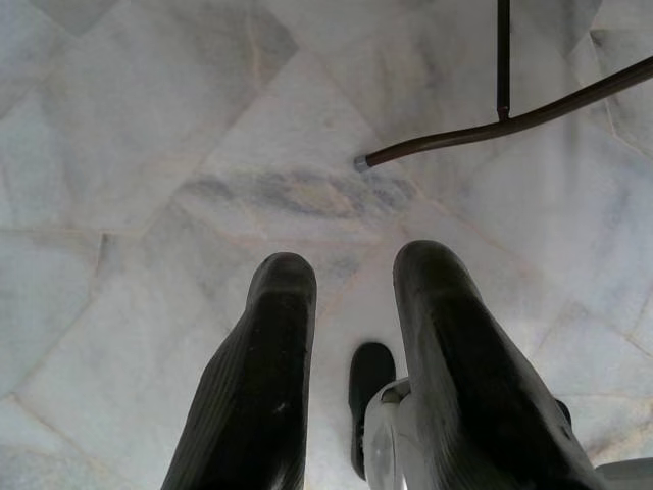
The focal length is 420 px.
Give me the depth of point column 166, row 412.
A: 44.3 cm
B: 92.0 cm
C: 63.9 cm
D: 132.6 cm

C: 63.9 cm

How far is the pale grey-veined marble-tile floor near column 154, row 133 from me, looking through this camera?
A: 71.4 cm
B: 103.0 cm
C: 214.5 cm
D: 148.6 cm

A: 71.4 cm

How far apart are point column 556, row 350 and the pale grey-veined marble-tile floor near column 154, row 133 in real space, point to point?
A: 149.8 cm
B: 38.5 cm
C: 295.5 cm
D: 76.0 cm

D: 76.0 cm

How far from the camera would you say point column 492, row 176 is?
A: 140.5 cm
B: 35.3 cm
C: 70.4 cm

C: 70.4 cm

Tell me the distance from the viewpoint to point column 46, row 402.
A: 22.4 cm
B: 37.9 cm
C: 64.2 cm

C: 64.2 cm

